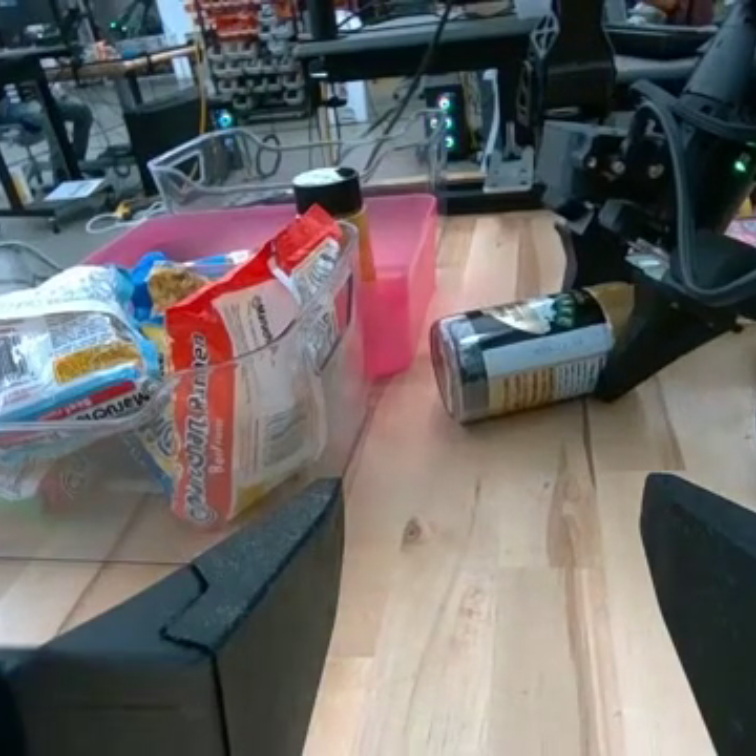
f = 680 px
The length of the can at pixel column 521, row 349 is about 105 mm.
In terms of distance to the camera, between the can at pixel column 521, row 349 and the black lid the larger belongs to the black lid.
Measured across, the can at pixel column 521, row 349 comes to 58 mm.
